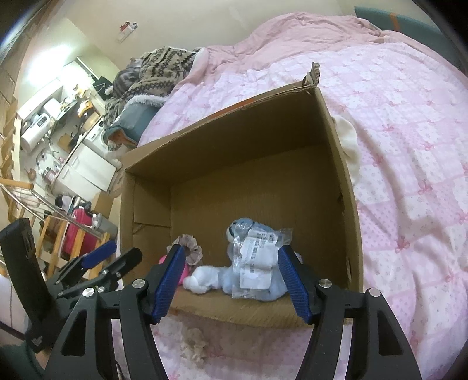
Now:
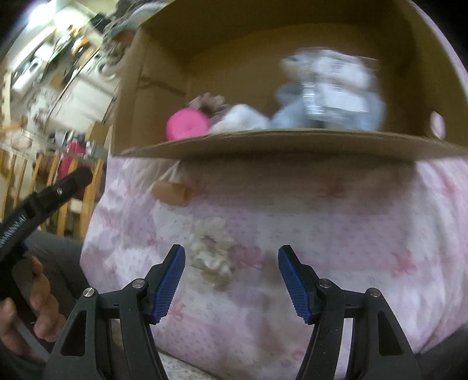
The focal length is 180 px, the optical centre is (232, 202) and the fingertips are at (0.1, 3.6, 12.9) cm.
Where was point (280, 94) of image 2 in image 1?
[228, 252]
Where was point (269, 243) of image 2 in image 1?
[227, 345]
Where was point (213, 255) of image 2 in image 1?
[193, 350]
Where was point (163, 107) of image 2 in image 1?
[154, 244]
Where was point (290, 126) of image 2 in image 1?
[227, 288]
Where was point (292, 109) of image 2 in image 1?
[231, 273]
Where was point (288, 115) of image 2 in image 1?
[228, 278]
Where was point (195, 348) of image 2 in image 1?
out of view
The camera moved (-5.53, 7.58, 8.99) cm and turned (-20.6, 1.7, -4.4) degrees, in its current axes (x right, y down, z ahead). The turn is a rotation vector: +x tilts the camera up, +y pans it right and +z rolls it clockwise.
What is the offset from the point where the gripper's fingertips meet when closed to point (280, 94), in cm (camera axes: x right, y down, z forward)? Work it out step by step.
Match in image 1: (228, 252)
Lens distortion: too large to triangulate
Estimated depth ~ 13.6 cm
Right of the camera ~ 4.3 cm
Down from the camera ~ -9.6 cm
From the fingertips = (right, down, depth) - fingertips = (4.3, -9.6, 13.6) - (0.1, 3.6, 12.9) = (4.2, -13.2, 0.7) cm
Between the fingers? no
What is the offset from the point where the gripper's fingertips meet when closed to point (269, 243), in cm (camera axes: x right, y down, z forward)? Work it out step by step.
Match in image 1: (227, 345)
Lens distortion: too large to triangulate
Estimated depth ~ 14.5 cm
Right of the camera ~ 3.1 cm
Down from the camera ~ 3.4 cm
From the fingertips = (right, down, depth) - fingertips = (3.1, 3.4, 14.5) - (0.1, 3.6, 12.9) = (3.0, -0.2, 1.6) cm
Between the fingers? no
